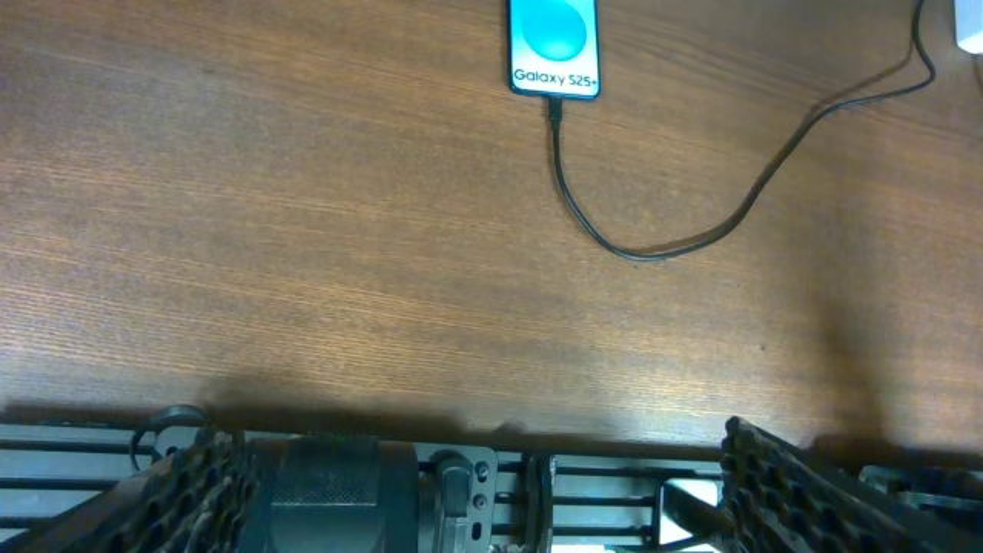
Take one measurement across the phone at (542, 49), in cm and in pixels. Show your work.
Actual span: about 7.3 cm
Opposite edges: (510, 49), (598, 49)
Apparent span = 598 - 510 = 88 px
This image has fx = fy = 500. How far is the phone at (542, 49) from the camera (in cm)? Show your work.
Distance = focal length * actual span / apparent span = 500 * 7.3 / 88 = 41.5 cm
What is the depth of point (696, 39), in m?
0.44
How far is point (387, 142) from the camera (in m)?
0.36
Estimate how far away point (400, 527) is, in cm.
17.8
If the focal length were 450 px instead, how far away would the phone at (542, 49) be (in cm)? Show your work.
Distance = focal length * actual span / apparent span = 450 * 7.3 / 88 = 37.3 cm
